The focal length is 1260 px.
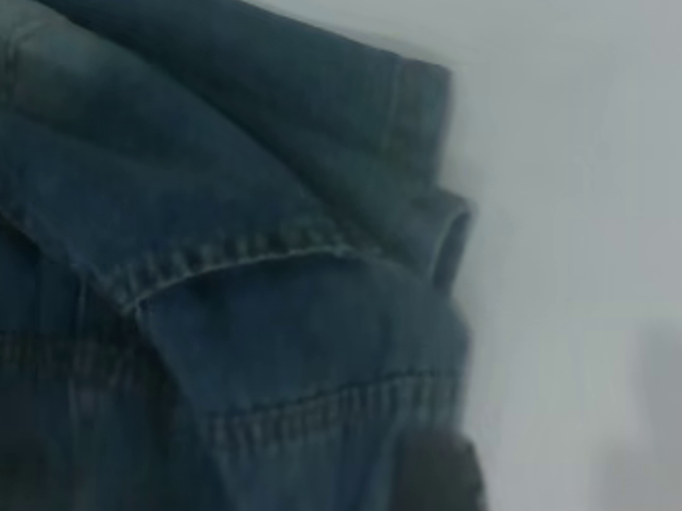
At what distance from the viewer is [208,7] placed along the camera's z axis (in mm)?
424

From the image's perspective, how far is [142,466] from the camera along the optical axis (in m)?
0.37

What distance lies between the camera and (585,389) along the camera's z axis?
1.315 feet

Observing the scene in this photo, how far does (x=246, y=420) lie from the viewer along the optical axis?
35.0cm

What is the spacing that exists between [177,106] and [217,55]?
0.03 m

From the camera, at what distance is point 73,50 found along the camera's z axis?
0.41 meters

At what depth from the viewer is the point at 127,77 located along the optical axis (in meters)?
0.41

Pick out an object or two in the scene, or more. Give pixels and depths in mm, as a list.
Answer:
- pants [53, 289]: 381 mm

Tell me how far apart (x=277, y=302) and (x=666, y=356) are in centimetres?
12.5

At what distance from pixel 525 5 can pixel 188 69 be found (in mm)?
114

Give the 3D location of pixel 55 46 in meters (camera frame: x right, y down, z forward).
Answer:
(-0.095, -0.069, 0.413)

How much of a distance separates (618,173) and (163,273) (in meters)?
0.15

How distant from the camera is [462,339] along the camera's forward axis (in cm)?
39.2

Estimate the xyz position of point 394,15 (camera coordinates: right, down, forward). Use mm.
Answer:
(18, -81, 421)

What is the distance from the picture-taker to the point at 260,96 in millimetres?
418
